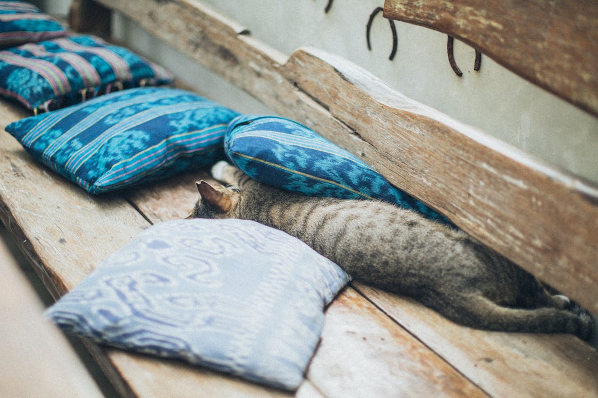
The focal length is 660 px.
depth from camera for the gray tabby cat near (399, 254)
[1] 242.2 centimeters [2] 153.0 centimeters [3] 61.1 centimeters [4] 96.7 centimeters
4
